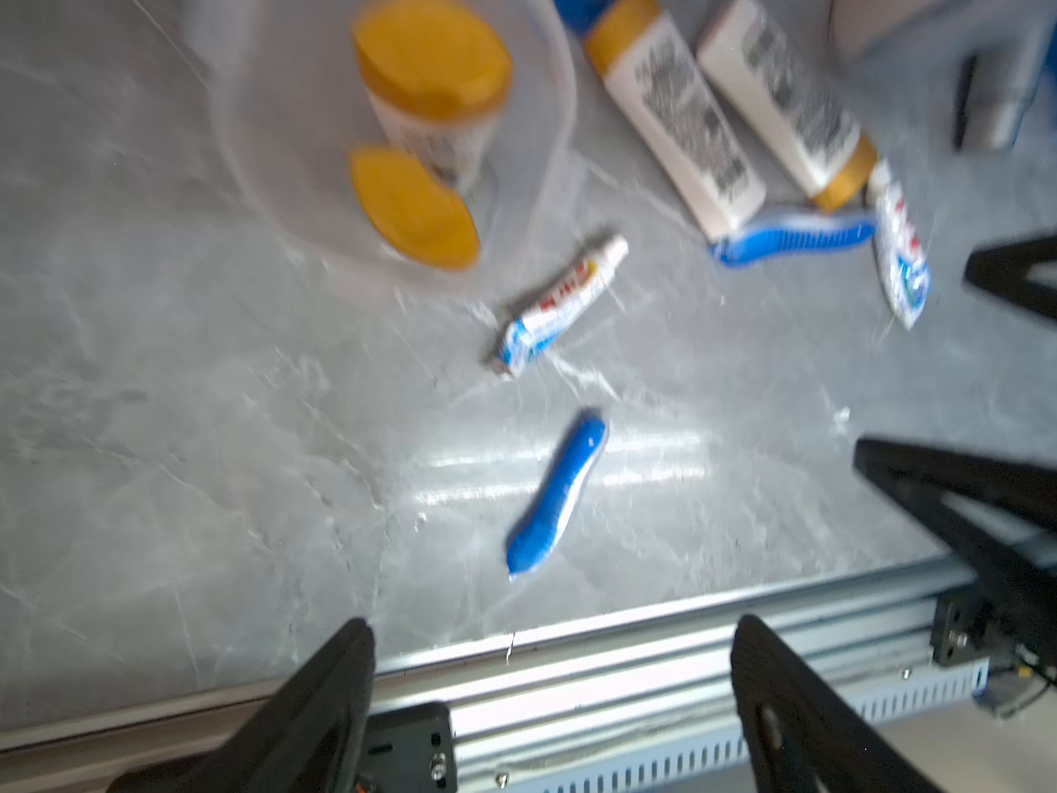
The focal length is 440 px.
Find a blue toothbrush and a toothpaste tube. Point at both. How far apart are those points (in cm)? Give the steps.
Blue toothbrush: at (536, 538), depth ≈ 27.1 cm
Toothpaste tube: at (557, 309), depth ≈ 24.0 cm
Gap in the image plane ≈ 12.6 cm
Depth gap = 27.1 − 24.0 = 3.1 cm
Total distance = √(gap in the image plane² + depth gap²) = √(12.6² + 3.1²) = 13.0 cm
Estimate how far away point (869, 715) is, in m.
0.39
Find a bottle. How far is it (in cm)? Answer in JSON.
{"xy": [795, 113], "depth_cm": 23.7}
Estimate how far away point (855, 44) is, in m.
0.25
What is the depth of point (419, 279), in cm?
23.9
